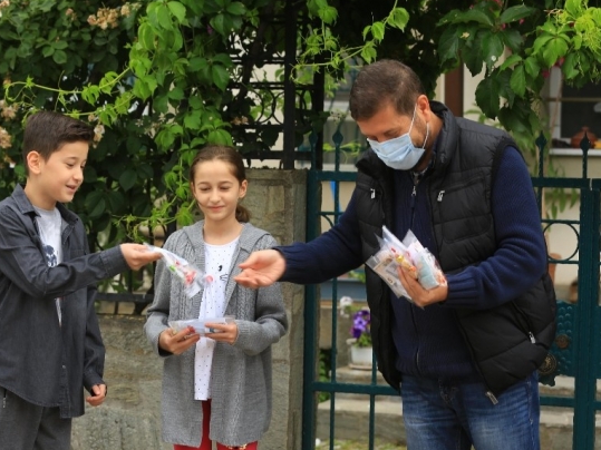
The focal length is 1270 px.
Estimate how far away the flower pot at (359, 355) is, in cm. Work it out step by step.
Edge pixels: (353, 338), (353, 369)
Actual span ≈ 20.1 cm
Apparent span = 369 - 338 = 31 px
Depth = focal length · actual span / apparent span = 1270 · 20.1 / 31 = 823.5 cm
